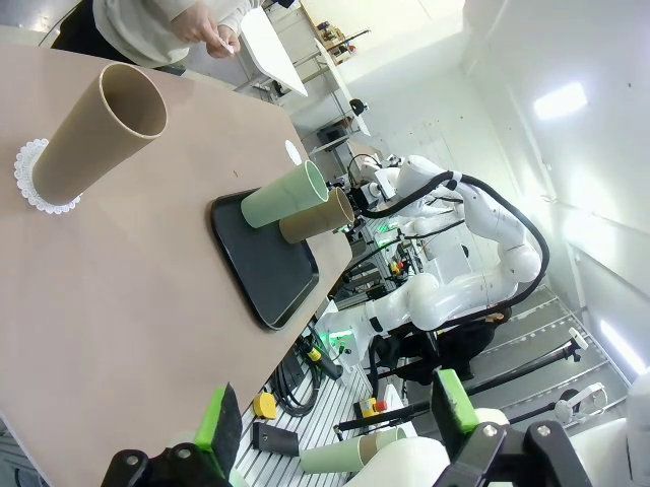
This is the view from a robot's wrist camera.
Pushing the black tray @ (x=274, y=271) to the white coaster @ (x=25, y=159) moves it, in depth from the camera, closer
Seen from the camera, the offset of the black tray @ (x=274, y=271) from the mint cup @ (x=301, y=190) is 0.059 m to the left, 0.150 m down and 0.090 m forward.
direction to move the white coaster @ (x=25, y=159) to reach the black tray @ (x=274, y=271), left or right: right
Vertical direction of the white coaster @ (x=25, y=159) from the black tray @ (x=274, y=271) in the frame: up
